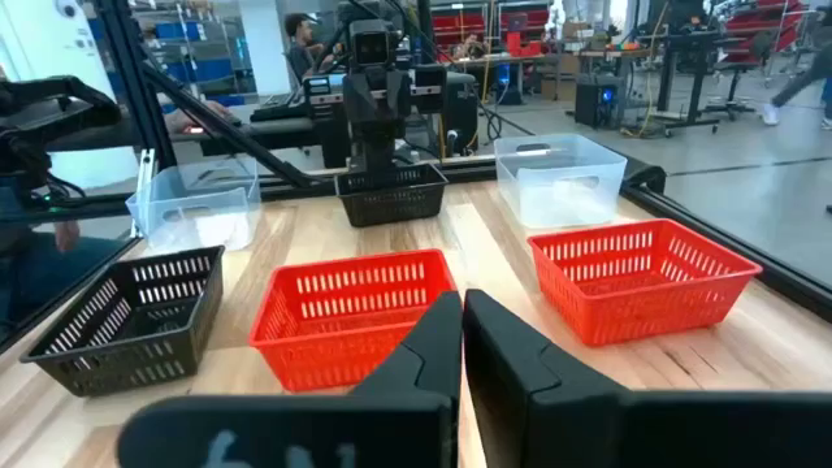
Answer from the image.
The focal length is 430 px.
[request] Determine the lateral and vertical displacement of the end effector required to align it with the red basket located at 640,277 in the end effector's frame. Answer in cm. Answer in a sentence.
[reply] You'd move 20.5cm to the right and 12.7cm down.
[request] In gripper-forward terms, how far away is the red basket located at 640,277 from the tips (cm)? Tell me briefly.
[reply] The red basket located at 640,277: 28.4cm.
